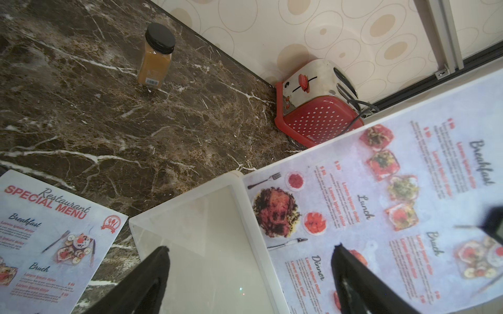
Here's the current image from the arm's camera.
the whitish menu holder at 222,275/the spice jar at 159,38 closer to jaws:
the whitish menu holder
